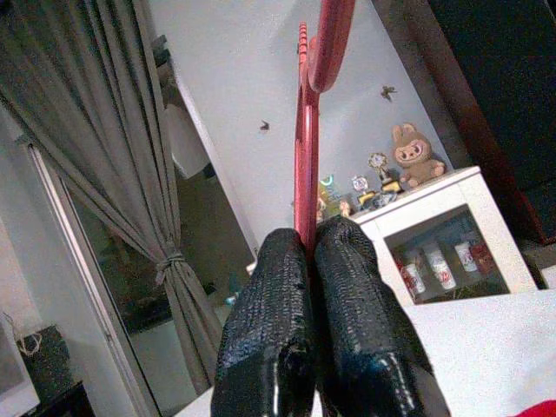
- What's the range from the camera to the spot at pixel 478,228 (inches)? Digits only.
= 38.5
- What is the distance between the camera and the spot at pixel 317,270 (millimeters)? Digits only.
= 86
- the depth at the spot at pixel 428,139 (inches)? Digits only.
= 52.5
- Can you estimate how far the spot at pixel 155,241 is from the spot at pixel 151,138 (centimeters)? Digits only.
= 47.8
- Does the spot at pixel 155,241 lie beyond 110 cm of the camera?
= Yes
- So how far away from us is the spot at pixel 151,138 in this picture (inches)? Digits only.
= 64.1
